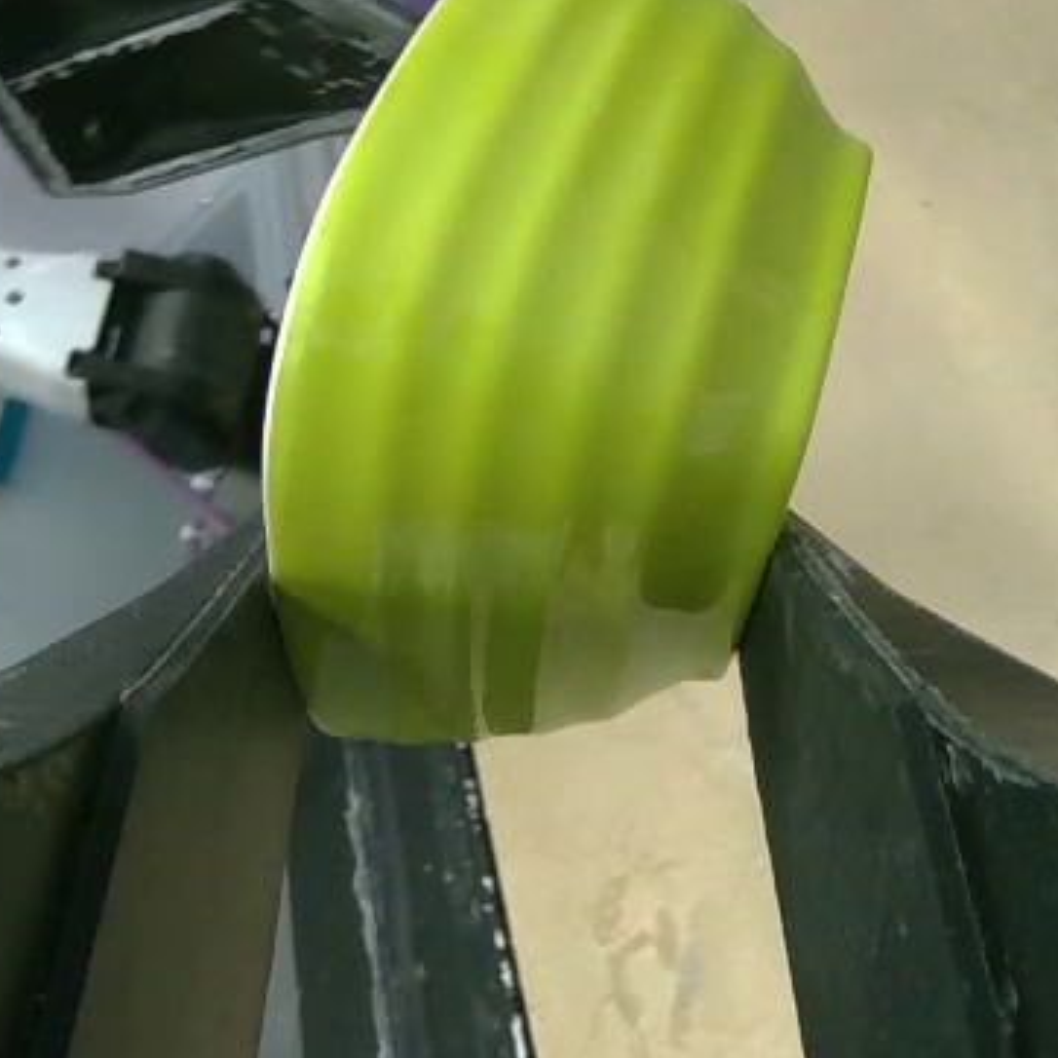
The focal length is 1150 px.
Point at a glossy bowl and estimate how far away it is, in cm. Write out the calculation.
Position in the image: (565, 302)
Opposite edges: (298, 268), (810, 425)
Size in pixels = √((810 − 298)² + (425 − 268)²) = 536 px
Actual size ≈ 5.2 cm
Distance = focal length × actual size / size in pixels = 1150 × 5.2 / 536 = 11.2 cm
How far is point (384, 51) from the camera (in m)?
0.17
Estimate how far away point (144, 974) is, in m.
0.08
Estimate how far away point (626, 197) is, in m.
0.11
